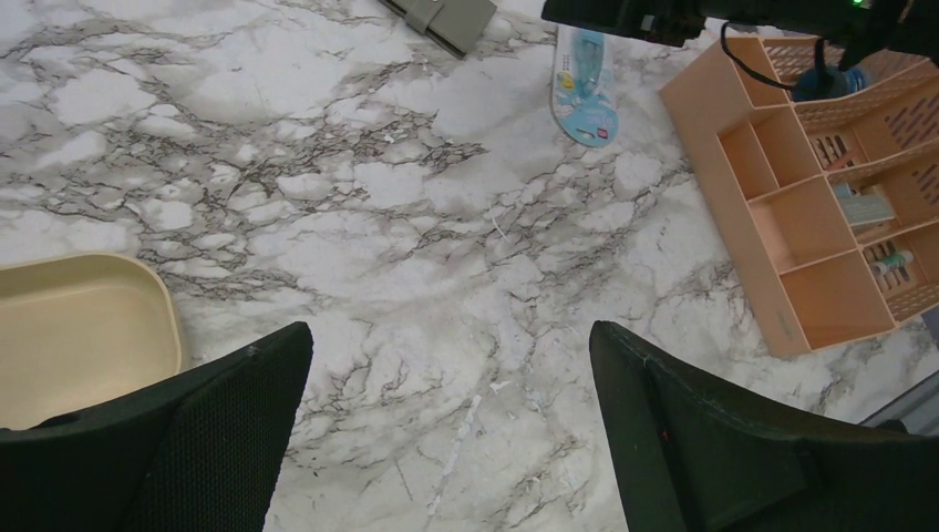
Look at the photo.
- Suppose the image is mirrored so that its left and right trade places. Is the tan tray seen at (x=89, y=324) then on the right or left side?
(1) right
(2) left
- (1) right
- Suppose a sheet of paper hides the photo's right half. Would most of the tan tray seen at (x=89, y=324) be hidden?
(1) yes
(2) no
- (2) no
